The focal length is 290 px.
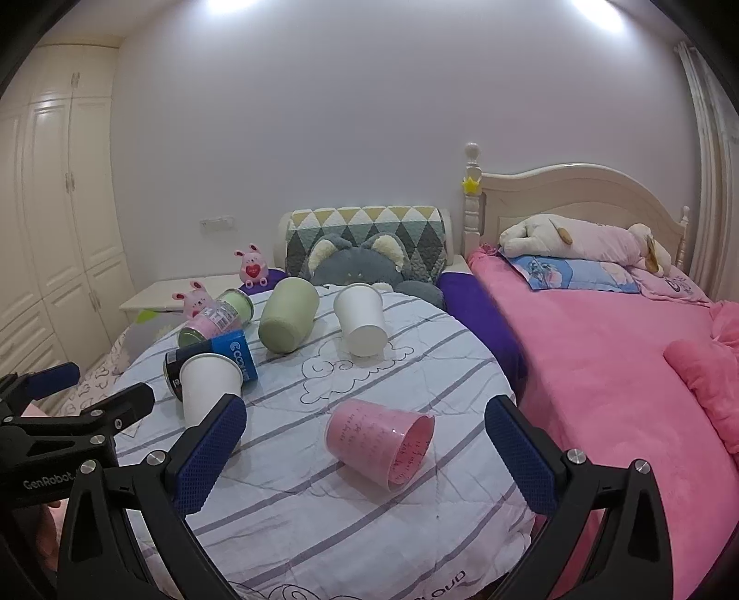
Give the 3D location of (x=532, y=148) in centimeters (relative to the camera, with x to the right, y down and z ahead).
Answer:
(77.8, -77.6, 97.8)

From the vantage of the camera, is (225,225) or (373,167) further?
(225,225)

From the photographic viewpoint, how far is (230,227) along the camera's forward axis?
4.426 ft

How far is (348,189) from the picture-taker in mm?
1202

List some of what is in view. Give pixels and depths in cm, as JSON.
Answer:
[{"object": "striped white quilt", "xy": [369, 531], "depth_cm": 16.5}, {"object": "blue can", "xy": [233, 357], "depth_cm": 29.7}]

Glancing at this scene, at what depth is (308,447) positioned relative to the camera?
24.1 centimetres

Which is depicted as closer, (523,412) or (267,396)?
(267,396)

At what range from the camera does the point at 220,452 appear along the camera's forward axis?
0.082m

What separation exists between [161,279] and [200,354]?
5.855 ft

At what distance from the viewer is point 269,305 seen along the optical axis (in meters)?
0.392

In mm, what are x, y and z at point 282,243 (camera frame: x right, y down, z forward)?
(-352, -313, 1168)

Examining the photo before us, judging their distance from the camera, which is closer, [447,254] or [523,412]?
[523,412]

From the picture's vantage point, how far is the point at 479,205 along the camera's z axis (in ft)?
3.717

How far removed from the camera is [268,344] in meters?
0.372

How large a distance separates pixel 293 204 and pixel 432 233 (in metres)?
0.670

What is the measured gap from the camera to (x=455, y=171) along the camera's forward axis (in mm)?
1100

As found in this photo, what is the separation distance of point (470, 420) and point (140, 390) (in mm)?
273
